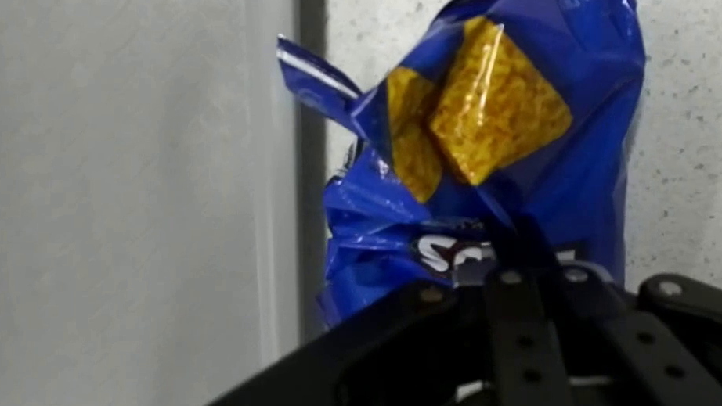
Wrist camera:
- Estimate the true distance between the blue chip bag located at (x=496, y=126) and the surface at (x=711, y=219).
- 124 mm
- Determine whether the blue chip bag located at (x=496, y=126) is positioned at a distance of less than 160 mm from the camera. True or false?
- true
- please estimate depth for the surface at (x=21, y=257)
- 239 mm
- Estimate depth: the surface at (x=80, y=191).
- 226 mm
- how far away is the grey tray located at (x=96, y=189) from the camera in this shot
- 224 mm
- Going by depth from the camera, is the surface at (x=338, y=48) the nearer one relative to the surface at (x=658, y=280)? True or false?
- false
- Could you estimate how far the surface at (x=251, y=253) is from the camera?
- 226 mm
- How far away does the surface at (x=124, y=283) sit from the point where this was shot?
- 238 mm
